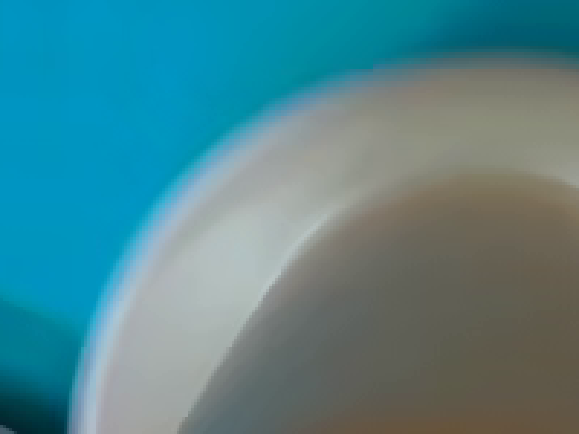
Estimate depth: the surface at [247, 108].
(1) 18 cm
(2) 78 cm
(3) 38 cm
(1) 18 cm
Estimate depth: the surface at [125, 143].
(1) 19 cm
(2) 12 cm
(1) 19 cm
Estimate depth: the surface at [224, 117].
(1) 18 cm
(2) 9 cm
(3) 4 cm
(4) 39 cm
(1) 18 cm
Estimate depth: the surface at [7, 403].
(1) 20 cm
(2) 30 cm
(1) 20 cm
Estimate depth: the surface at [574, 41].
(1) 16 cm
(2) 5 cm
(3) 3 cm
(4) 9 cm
(1) 16 cm
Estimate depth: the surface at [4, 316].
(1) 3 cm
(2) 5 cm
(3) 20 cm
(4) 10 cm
(3) 20 cm
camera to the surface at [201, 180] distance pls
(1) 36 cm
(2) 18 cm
(2) 18 cm
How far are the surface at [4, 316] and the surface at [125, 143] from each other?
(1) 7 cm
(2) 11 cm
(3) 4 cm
(3) 4 cm
